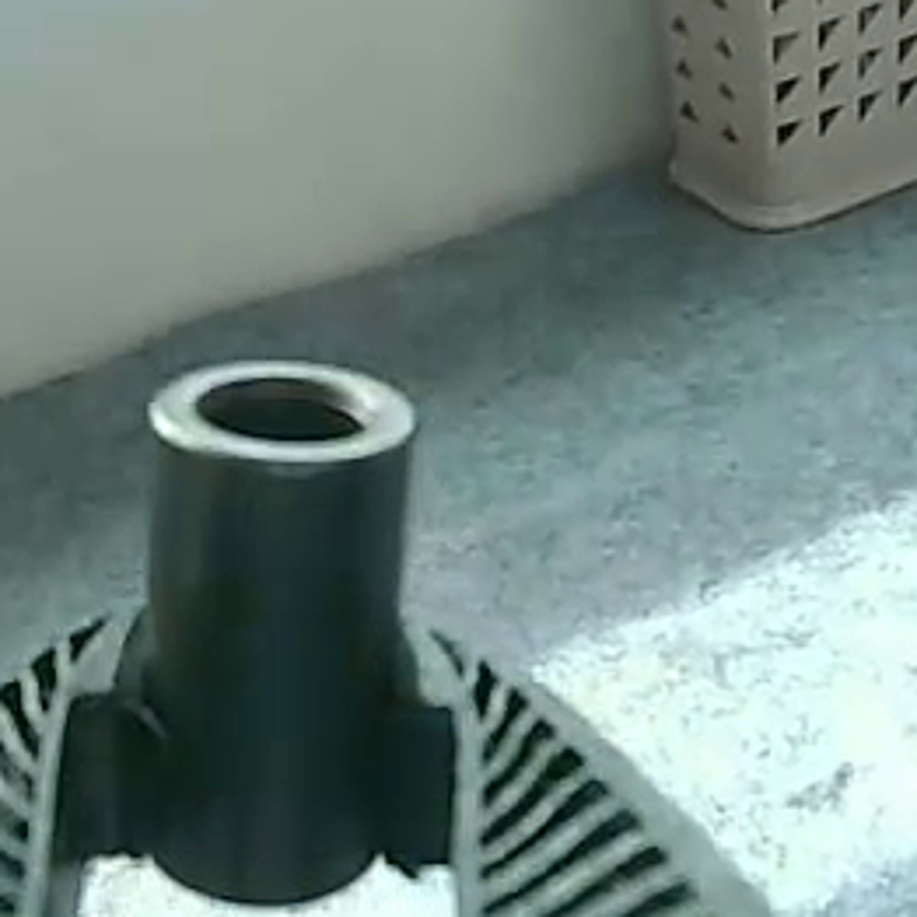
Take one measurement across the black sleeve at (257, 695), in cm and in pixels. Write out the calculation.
Physical span ≈ 3.7 cm
Opposite edges: (257, 362), (257, 904)
Apparent span = 904 - 362 = 542 px
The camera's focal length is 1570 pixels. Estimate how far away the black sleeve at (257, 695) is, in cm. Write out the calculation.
Distance from the camera = focal length × physical span / apparent span = 1570 × 3.7 / 542 = 10.7 cm
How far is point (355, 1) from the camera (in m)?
0.528
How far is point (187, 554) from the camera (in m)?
0.103
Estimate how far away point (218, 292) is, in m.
0.556
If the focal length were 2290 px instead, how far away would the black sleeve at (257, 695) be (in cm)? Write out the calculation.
Distance from the camera = focal length × physical span / apparent span = 2290 × 3.7 / 542 = 15.6 cm
